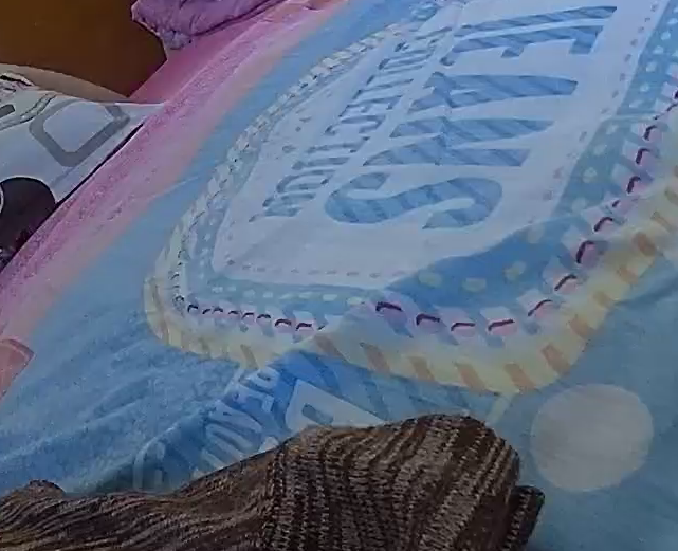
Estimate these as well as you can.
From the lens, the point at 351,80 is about 38 cm away.
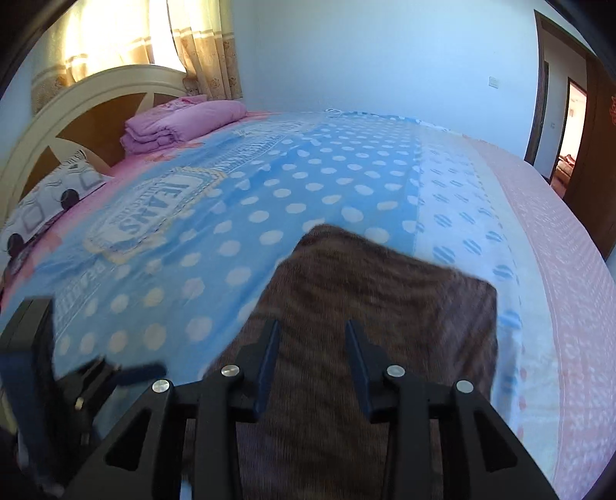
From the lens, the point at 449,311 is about 17 cm away.
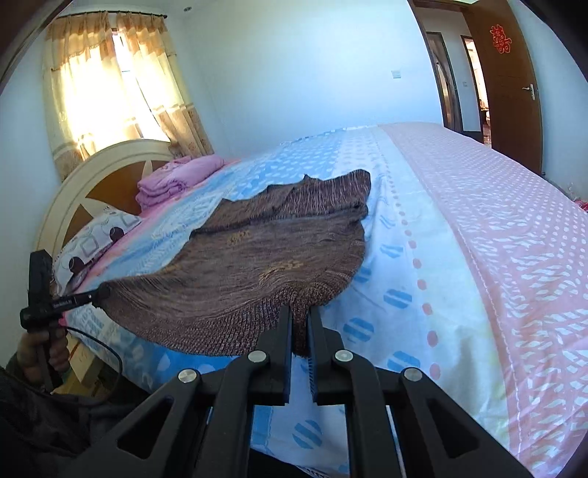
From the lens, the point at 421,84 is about 146 cm away.
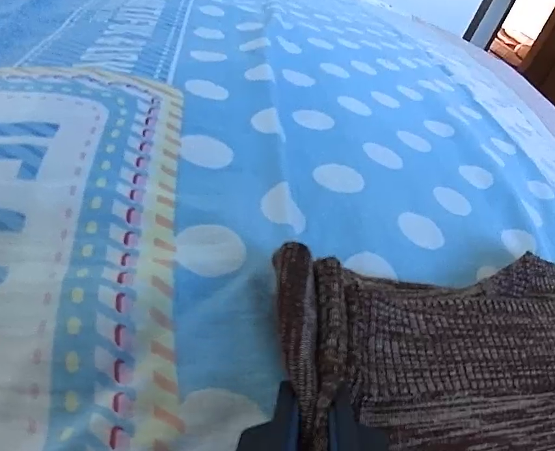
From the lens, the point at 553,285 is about 19 cm away.
